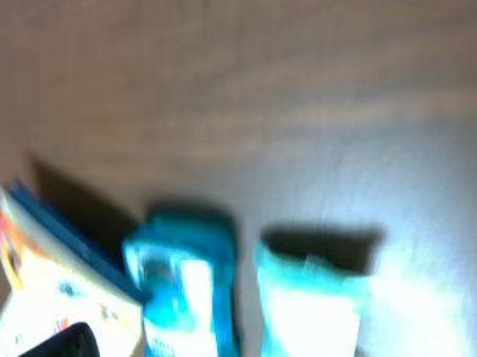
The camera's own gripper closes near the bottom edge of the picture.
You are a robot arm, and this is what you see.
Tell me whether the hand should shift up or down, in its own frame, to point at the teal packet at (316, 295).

down

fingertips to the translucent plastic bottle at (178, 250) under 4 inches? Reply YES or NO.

NO

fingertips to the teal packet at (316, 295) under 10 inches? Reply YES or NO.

YES

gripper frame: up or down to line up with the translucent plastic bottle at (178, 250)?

down

